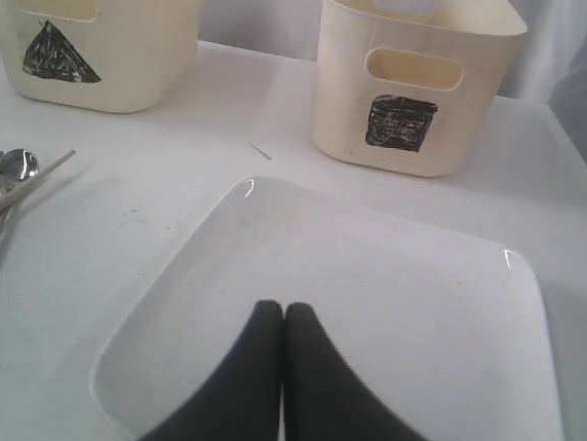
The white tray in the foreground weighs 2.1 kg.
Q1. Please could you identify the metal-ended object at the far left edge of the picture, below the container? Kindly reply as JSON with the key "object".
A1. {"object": "spoon"}

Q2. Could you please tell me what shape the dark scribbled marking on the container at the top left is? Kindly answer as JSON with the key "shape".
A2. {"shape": "triangle"}

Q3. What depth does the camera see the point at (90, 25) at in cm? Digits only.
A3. 45.7

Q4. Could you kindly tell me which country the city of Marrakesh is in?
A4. Morocco

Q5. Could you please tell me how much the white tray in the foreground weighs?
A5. 2.1 kg

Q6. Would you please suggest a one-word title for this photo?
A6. Tabletop

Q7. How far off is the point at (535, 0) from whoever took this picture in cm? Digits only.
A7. 68.2

